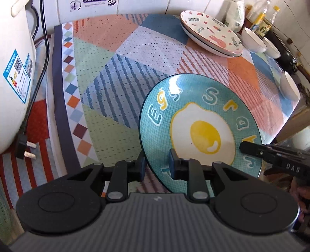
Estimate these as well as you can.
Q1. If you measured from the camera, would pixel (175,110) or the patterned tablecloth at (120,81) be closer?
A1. pixel (175,110)

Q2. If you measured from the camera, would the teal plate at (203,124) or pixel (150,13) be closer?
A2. the teal plate at (203,124)

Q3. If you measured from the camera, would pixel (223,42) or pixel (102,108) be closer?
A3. pixel (102,108)

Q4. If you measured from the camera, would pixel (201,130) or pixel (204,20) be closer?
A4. pixel (201,130)

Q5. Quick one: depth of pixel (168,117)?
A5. 18 centimetres

